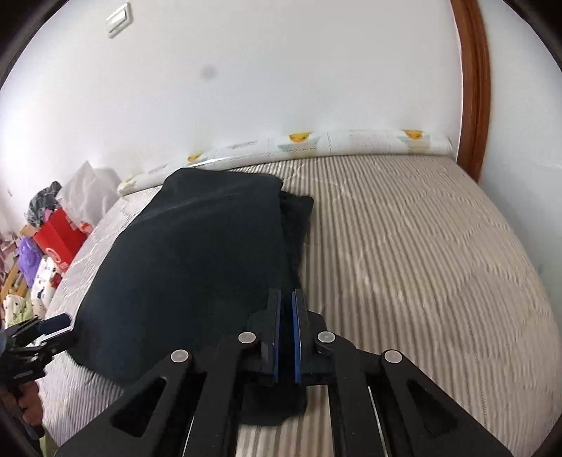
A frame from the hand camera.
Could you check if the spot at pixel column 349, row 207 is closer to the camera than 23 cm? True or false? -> false
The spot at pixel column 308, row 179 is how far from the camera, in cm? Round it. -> It's 37 cm away.
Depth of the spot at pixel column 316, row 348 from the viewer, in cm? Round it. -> 8 cm or so.
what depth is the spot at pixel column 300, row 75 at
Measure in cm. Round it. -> About 33 cm from the camera.
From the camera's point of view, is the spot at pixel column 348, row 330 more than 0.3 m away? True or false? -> false
